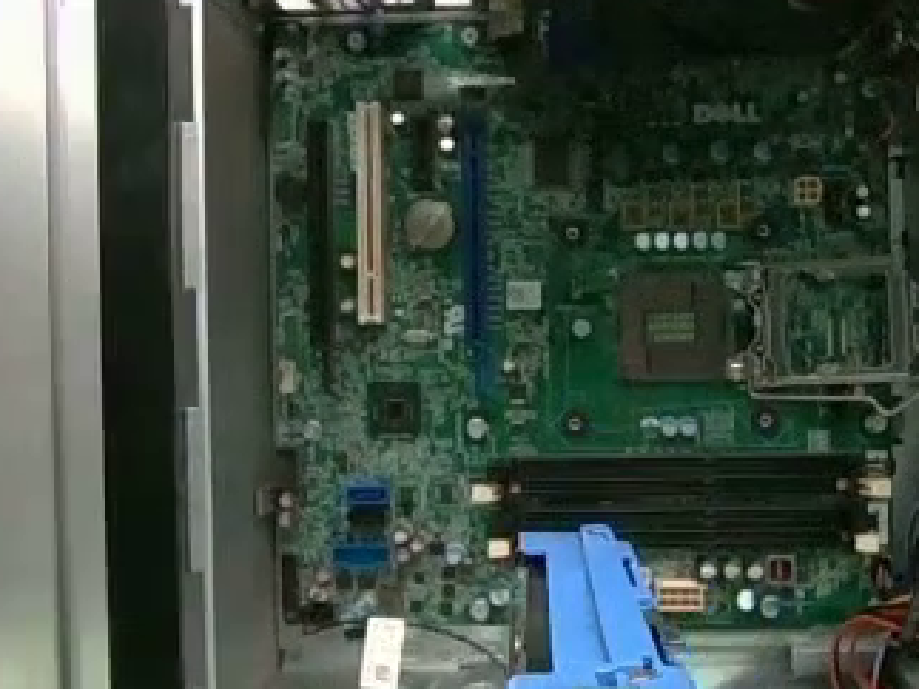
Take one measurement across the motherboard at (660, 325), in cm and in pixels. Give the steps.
Real size ≈ 24.3 cm
Endpoints: (278, 321), (909, 328)
Size in the image = sqrt((909 - 278)^2 + (328 - 321)^2) = 631 px
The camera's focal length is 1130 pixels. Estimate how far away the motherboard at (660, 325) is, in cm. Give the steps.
Distance = focal length * real size / size in the image = 1130 * 24.3 / 631 = 43.5 cm
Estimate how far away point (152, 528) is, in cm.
29.5
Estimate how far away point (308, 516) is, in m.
0.449
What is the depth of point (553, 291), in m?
0.445
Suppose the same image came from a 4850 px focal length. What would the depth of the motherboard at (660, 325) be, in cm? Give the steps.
Distance = focal length * real size / size in the image = 4850 * 24.3 / 631 = 186.8 cm
